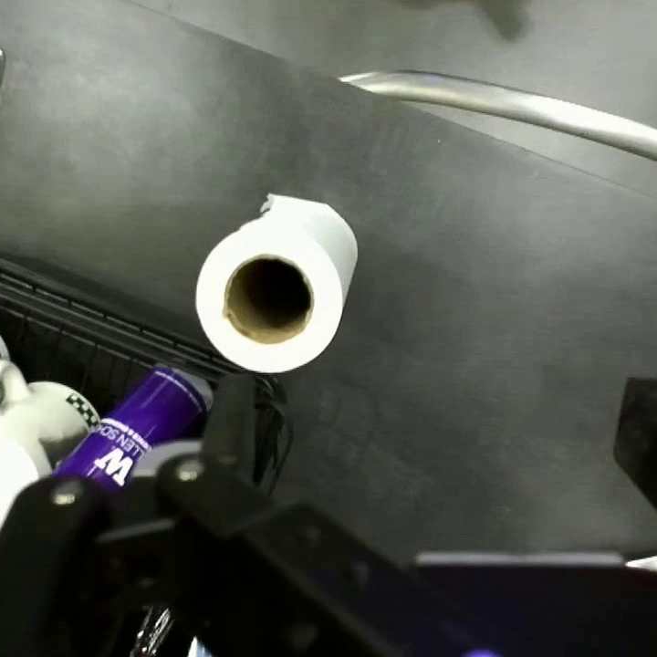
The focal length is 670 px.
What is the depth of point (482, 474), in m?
0.52
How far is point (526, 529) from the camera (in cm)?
52.3
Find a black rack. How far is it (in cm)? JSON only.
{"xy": [77, 345], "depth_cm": 50.6}
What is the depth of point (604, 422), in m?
0.50
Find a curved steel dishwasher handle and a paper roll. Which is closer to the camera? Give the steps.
Curved steel dishwasher handle: at (490, 99), depth ~ 53.8 cm
Paper roll: at (266, 297), depth ~ 32.6 cm
Comparison: 32.6 < 53.8
Closer to the camera: paper roll
